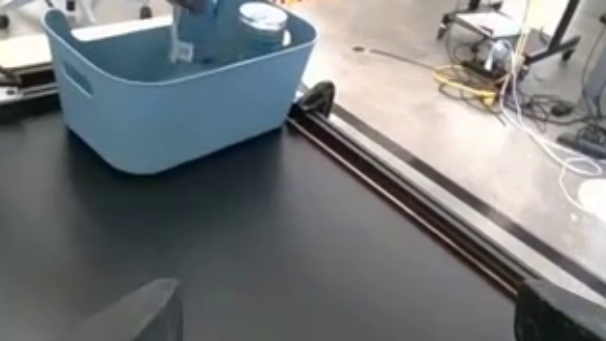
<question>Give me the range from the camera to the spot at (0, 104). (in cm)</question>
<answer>around 67.5 cm</answer>
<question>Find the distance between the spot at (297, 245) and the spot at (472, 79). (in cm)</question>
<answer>around 261.7 cm</answer>
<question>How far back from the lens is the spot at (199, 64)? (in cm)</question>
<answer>around 80.6 cm</answer>
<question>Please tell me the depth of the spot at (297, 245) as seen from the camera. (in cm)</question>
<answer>around 60.6 cm</answer>
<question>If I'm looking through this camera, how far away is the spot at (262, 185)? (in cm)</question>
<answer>around 67.3 cm</answer>
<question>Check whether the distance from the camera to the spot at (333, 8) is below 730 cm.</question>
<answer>yes</answer>
